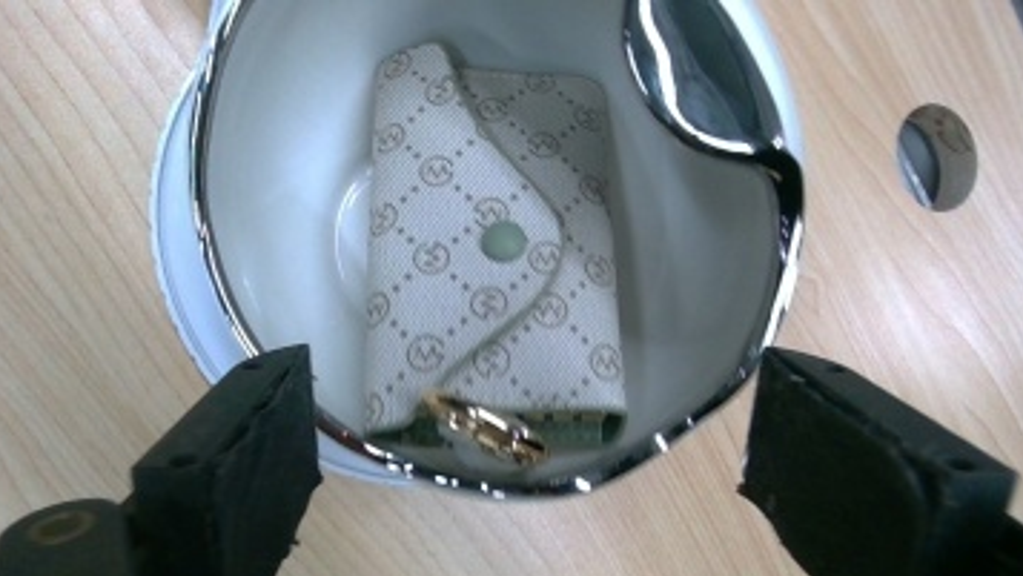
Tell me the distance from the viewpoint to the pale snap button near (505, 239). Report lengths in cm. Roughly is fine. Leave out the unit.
15
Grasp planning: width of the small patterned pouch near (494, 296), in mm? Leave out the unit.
59
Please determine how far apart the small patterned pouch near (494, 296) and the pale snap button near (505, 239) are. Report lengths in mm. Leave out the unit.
15
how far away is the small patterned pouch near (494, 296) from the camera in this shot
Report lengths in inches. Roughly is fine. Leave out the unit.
6
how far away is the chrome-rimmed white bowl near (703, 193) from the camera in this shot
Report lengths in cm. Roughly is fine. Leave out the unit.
14
